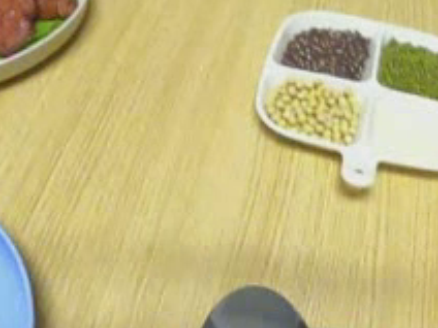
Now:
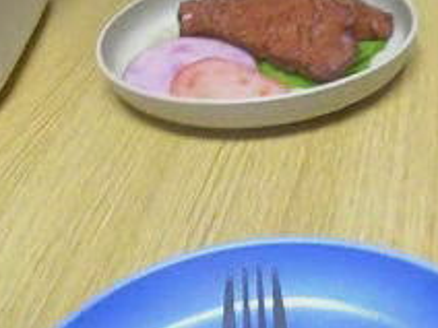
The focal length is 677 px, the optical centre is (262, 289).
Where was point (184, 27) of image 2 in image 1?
out of view
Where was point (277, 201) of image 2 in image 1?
out of view
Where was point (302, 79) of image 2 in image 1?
out of view
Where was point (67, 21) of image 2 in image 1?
out of view
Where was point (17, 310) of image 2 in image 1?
out of view
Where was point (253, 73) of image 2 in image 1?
out of view
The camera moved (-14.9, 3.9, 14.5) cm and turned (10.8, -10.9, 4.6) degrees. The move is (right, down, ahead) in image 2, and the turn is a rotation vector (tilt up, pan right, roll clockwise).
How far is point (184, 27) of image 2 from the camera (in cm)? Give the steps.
Match in image 1: out of view, so can't triangulate
Depth by eye ≈ 40.7 cm
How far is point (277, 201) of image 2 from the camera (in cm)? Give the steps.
Match in image 1: out of view, so can't triangulate
Depth by eye ≈ 31.4 cm
